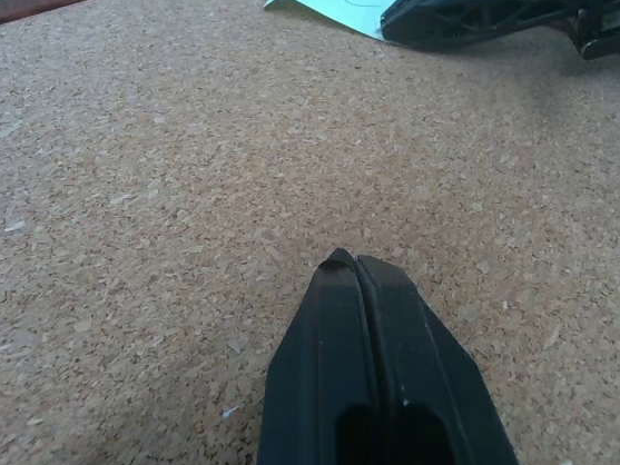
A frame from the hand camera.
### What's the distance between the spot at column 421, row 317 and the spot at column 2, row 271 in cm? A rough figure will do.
10

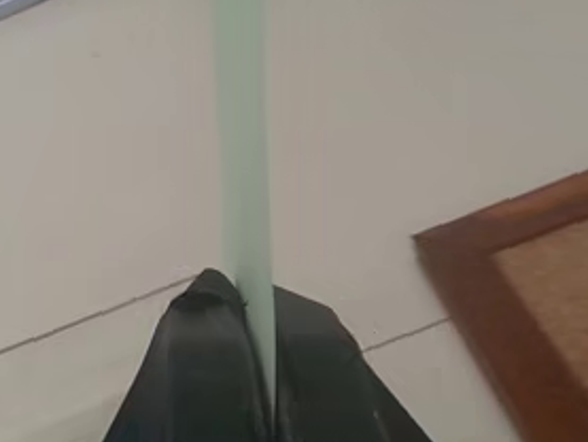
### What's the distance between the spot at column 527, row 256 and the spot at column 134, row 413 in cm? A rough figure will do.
22

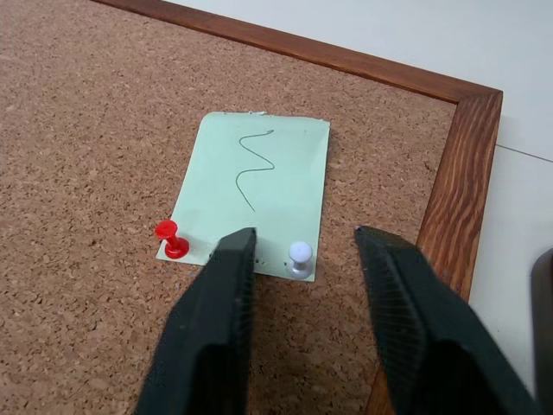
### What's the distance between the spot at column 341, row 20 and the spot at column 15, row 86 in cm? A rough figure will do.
19

